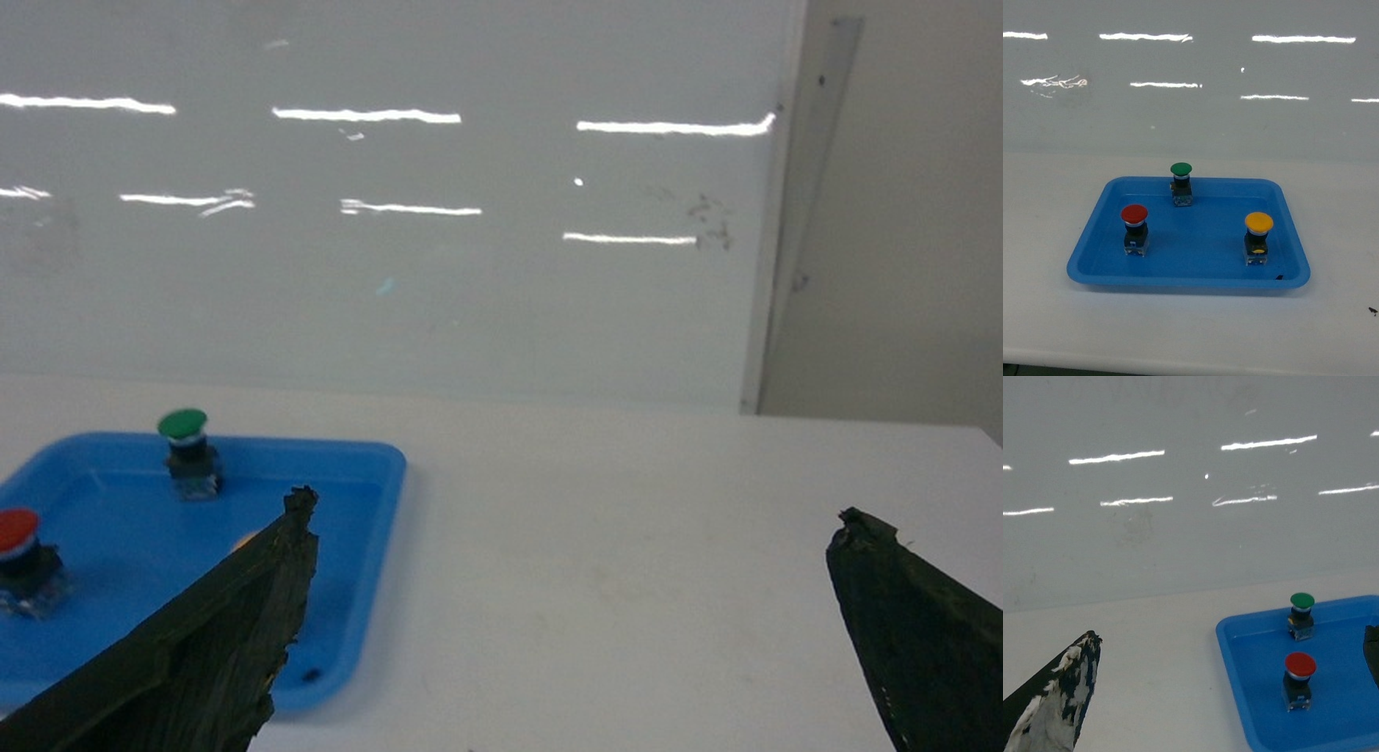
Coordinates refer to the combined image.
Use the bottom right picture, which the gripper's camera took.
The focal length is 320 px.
| gripper opening for the red button at (x=1300, y=666) | 1.5in. |
